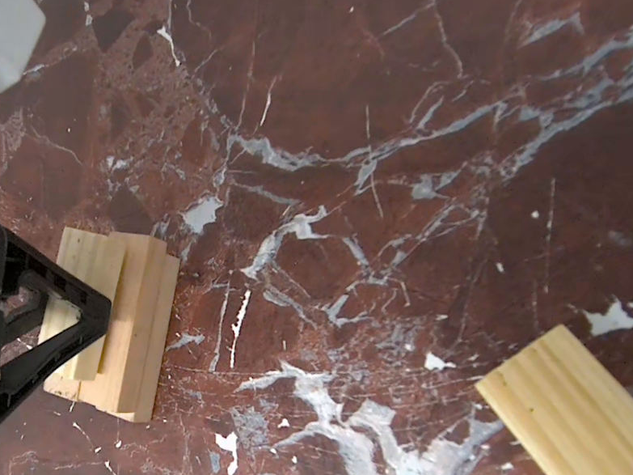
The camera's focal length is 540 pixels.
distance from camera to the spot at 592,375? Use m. 0.183 m
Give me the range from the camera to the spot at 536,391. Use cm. 18.6 cm
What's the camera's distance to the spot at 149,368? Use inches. 9.4 in
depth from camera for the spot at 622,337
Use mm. 196 mm
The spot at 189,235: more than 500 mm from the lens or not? no
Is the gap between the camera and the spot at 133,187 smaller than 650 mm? yes
